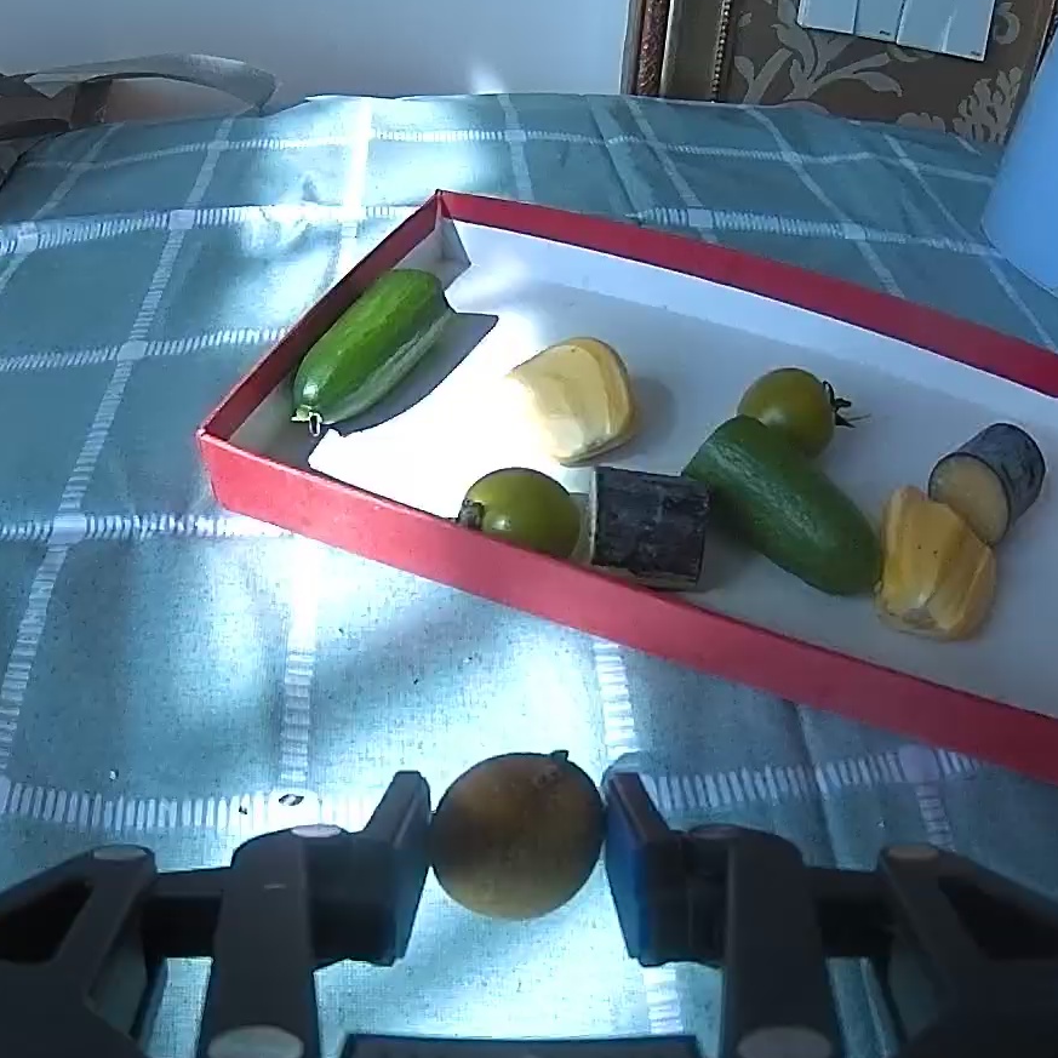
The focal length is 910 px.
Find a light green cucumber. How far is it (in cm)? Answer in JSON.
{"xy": [372, 349], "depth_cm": 30.9}
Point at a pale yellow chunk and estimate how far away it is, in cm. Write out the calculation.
Position in the image: (578, 398)
Edge pixels: (530, 424), (628, 374)
Apparent span = √((628 - 530)² + (424 - 374)²) = 110 px
Physical span ≈ 3.8 cm
Distance = focal length · physical span / apparent span = 910 · 3.8 / 110 = 31.4 cm
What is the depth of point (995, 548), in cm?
29.7
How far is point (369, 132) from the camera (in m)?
0.491
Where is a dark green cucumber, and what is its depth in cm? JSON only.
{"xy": [782, 504], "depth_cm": 26.9}
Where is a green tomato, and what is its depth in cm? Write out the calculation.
Position in the image: (524, 513)
Edge pixels: (470, 487), (582, 529)
Apparent span = √((582 - 470)² + (529 - 487)²) = 120 px
Physical span ≈ 3.5 cm
Distance = focal length · physical span / apparent span = 910 · 3.5 / 120 = 26.5 cm
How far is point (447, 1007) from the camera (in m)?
0.197
